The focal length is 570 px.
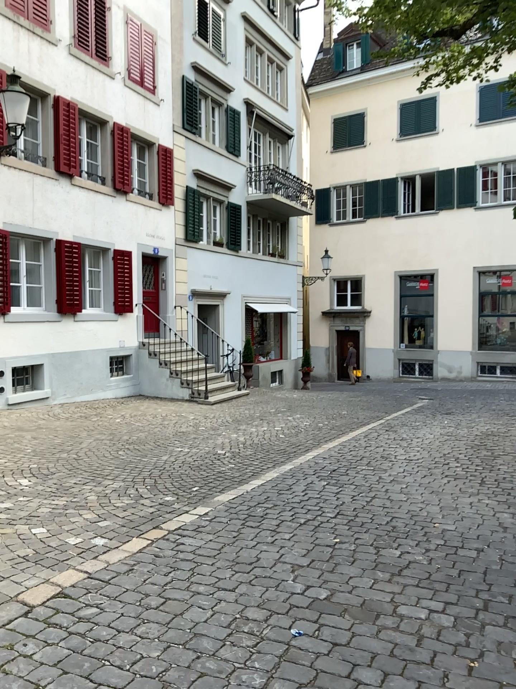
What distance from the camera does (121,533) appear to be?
3934mm

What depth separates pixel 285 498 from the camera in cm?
480

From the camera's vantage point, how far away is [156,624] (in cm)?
274

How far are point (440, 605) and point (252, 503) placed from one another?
1988 mm

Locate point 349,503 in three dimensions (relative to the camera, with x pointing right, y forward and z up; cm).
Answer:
(73, 466, -131)

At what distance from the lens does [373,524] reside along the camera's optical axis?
4.15 m

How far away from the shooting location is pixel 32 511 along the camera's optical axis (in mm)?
4277

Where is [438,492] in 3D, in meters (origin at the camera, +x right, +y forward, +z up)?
(1.54, 4.93, -1.29)

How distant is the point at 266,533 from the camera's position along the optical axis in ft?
13.1

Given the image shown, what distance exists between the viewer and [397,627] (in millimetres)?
2717

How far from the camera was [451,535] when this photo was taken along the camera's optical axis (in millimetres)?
3936

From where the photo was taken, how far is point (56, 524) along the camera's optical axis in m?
4.03

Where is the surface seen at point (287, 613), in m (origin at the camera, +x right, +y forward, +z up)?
(0.14, 2.84, -1.34)

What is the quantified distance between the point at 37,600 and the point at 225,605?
972 millimetres
